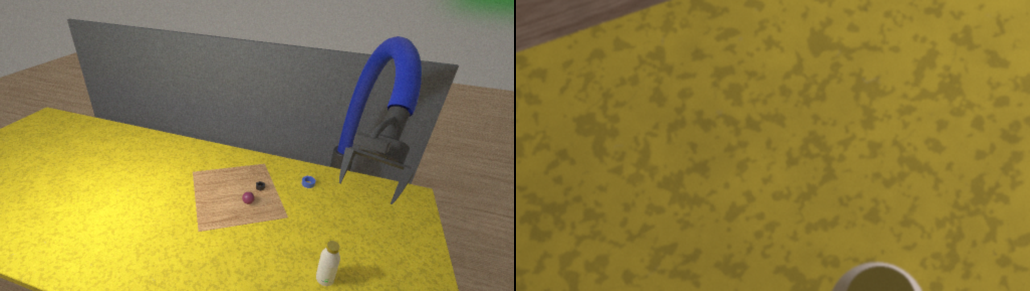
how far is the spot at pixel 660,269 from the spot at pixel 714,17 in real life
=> 184 mm
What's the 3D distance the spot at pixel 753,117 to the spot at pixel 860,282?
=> 200 mm
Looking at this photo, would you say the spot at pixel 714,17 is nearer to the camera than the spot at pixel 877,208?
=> No
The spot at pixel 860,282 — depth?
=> 266 mm
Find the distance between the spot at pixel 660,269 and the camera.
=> 413 mm
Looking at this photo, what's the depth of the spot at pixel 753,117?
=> 443 mm
